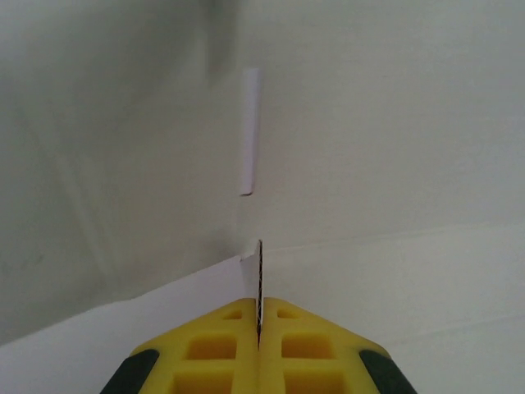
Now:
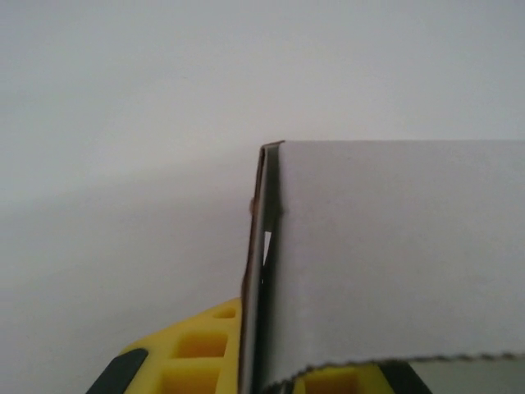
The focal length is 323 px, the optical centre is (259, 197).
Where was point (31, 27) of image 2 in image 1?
out of view
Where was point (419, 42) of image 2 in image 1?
out of view
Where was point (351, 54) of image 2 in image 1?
out of view
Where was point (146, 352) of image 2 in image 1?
on the gripper
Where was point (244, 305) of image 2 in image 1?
on the gripper
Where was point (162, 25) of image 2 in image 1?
out of view
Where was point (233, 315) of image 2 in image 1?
on the gripper
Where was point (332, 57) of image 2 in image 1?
out of view
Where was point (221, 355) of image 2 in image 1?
on the gripper
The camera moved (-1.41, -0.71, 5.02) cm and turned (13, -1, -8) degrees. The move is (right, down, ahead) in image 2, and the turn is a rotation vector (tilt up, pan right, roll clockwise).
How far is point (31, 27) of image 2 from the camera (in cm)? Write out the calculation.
Match in image 1: out of view, so can't triangulate
Depth: about 26.7 cm
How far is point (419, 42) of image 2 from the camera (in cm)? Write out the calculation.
Match in image 1: out of view, so can't triangulate
Depth: about 26.3 cm
